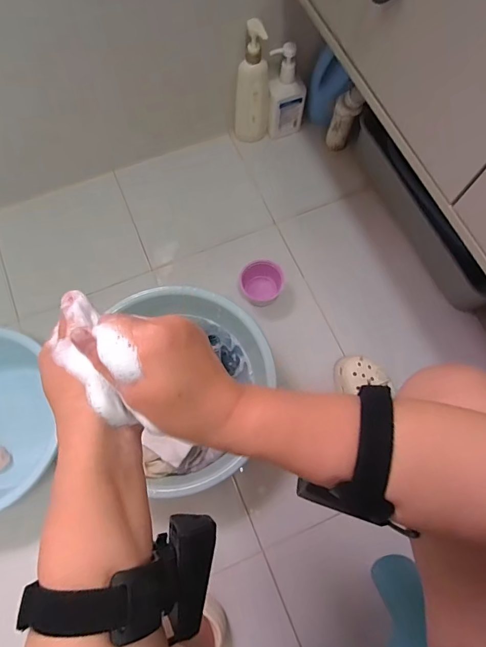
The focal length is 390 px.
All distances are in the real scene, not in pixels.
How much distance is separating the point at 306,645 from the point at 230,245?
755 millimetres

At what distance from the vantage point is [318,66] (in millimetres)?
834

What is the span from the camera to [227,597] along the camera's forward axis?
65.6 centimetres

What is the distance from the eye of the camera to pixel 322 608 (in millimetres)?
656

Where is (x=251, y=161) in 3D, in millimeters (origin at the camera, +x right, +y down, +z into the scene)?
(22, -396, 946)

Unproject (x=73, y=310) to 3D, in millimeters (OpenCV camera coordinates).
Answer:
(-122, -9, 281)

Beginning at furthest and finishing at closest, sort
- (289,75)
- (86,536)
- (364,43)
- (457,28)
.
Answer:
(289,75) > (364,43) > (457,28) > (86,536)

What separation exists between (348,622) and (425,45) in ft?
2.779

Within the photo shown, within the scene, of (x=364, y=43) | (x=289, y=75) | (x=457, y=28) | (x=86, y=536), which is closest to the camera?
(x=86, y=536)

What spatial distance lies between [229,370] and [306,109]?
65.8 cm

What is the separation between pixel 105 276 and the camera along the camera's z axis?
841 mm

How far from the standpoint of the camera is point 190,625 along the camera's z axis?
0.859 feet

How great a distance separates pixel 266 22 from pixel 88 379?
2.693 ft

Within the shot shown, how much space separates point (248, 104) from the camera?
84.7cm

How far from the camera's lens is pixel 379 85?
1.787 feet

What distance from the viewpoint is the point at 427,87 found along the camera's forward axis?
0.474 meters

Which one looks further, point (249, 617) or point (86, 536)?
point (249, 617)

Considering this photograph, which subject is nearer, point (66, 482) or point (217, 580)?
point (66, 482)

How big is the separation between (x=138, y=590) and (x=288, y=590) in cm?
55.4

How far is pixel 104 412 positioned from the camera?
24.7 centimetres

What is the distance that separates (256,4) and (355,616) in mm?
1111

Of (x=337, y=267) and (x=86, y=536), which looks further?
(x=337, y=267)

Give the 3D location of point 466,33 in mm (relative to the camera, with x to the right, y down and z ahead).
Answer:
(233, -301, 403)
